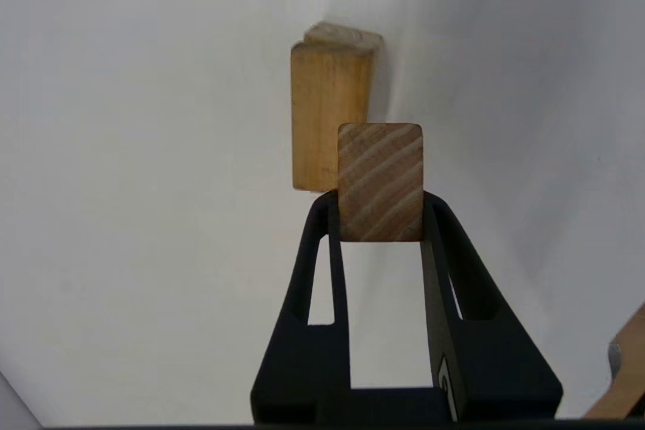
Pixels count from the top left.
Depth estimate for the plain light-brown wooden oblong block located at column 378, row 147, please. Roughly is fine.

~11 cm

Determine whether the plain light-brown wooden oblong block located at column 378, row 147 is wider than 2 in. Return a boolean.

false

